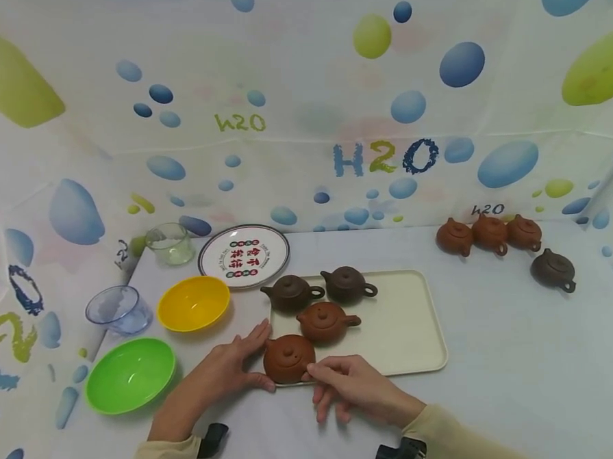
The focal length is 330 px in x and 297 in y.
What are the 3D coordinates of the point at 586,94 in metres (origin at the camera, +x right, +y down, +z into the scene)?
(0.465, -0.253, 0.471)

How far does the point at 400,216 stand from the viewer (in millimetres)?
720

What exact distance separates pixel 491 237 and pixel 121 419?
72.7 centimetres

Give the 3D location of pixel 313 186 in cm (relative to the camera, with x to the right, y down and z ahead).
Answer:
(1.4, -9.4, 65.9)

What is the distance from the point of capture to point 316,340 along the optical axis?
0.55m

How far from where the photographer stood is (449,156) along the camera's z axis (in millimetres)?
590

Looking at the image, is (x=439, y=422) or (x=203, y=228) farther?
(x=203, y=228)

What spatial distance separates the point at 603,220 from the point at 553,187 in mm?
144

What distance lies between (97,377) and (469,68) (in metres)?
0.75

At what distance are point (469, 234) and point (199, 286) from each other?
1.764 feet

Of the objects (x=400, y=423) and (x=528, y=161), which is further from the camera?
(x=528, y=161)

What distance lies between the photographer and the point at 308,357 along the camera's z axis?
51.7 cm

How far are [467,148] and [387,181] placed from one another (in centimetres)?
16.8

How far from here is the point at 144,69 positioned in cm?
48.2

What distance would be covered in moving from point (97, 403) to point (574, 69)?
0.90 m

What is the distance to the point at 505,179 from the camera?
2.084 feet

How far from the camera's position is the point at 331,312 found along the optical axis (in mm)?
555

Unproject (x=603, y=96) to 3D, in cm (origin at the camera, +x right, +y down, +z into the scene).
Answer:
(49.9, -25.2, 47.2)

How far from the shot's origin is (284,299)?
59.0 centimetres

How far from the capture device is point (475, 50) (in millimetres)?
438

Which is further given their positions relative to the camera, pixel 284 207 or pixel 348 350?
pixel 284 207

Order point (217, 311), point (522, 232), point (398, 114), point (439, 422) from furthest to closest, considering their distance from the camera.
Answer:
point (522, 232)
point (217, 311)
point (398, 114)
point (439, 422)

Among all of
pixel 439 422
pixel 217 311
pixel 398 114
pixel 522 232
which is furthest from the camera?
pixel 522 232
